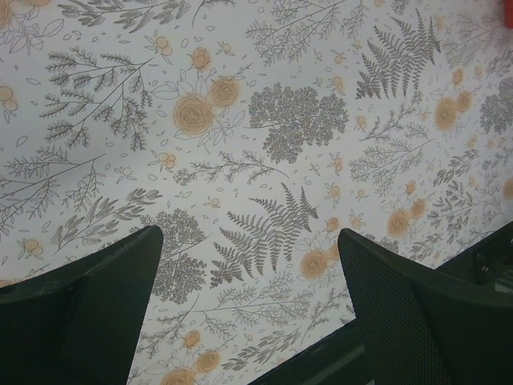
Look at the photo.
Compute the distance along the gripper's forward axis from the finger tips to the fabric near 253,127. Approximately 194 mm.
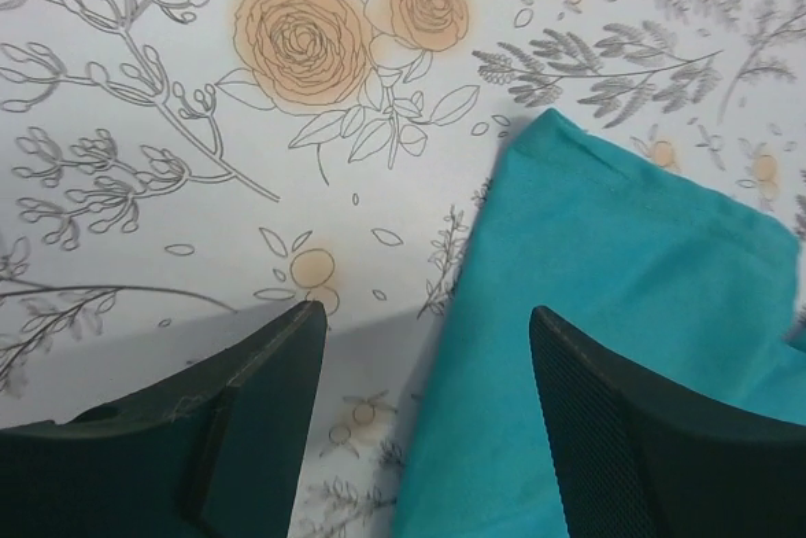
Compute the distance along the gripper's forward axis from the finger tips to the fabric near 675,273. Approximately 38 mm.
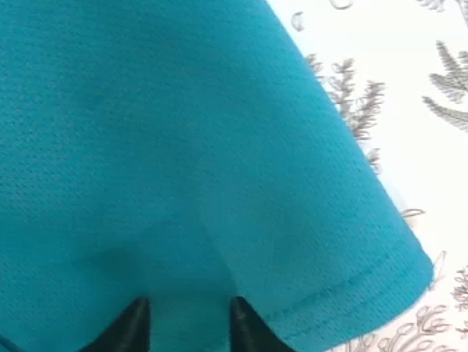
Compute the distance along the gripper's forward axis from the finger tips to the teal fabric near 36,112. Approximately 20 mm.
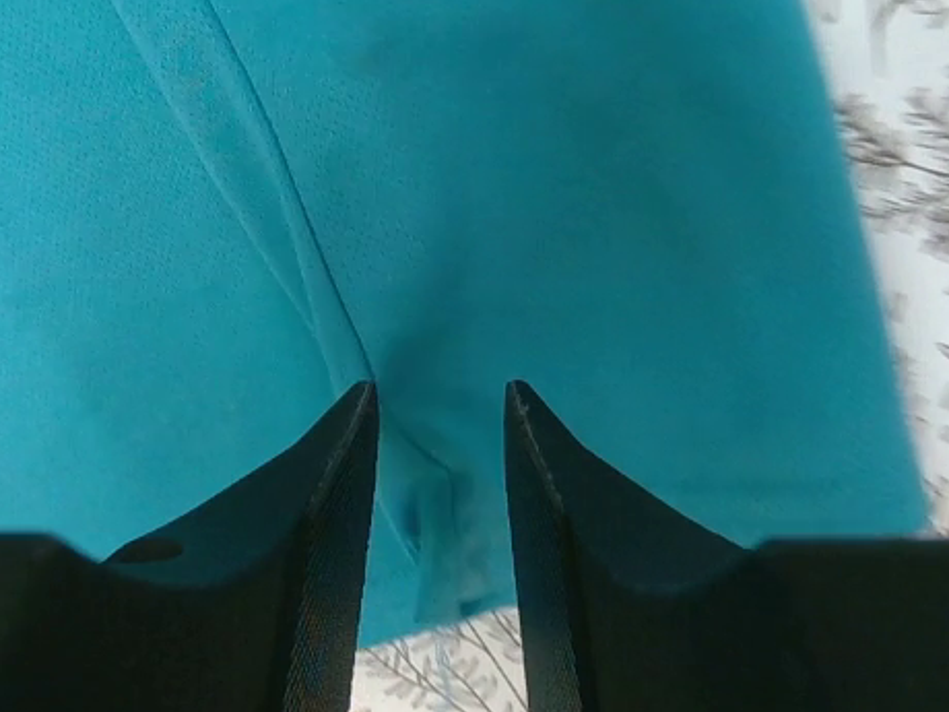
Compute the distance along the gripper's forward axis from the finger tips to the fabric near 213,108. Approximately 52 mm.
